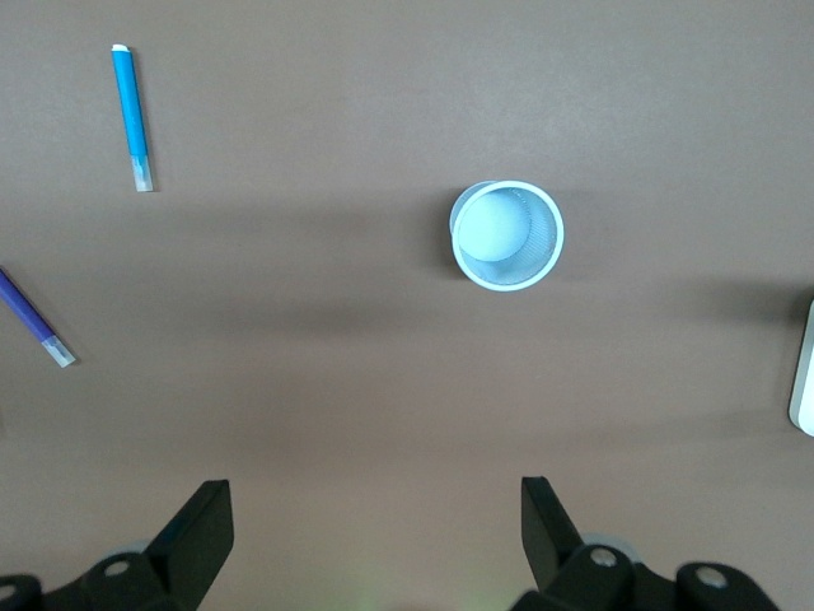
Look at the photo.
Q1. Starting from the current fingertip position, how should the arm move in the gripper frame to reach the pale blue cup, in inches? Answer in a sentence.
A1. The fingertips will meet the pale blue cup after a gripper-frame move of 4.3 in right, 3.9 in up and 13.2 in forward.

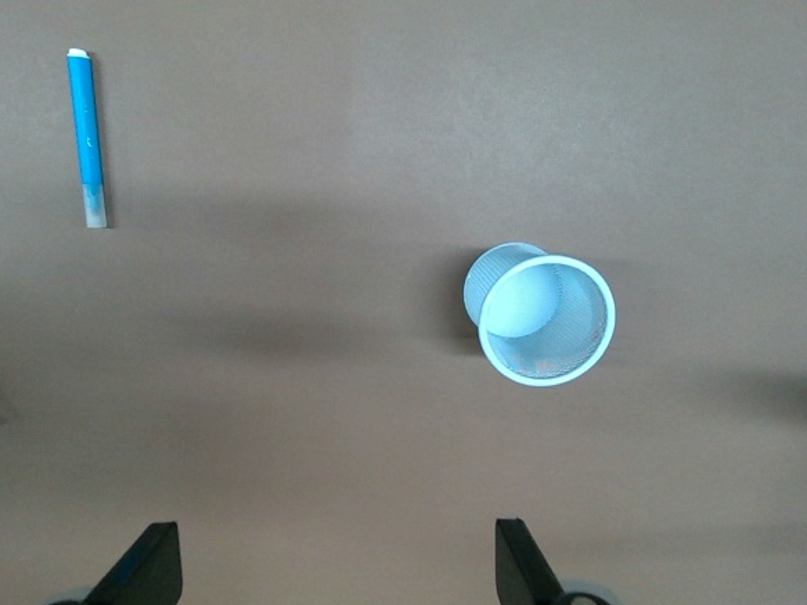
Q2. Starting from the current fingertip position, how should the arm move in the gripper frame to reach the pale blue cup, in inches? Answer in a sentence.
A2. The fingertips will meet the pale blue cup after a gripper-frame move of 6.0 in right, 1.9 in up and 11.2 in forward.

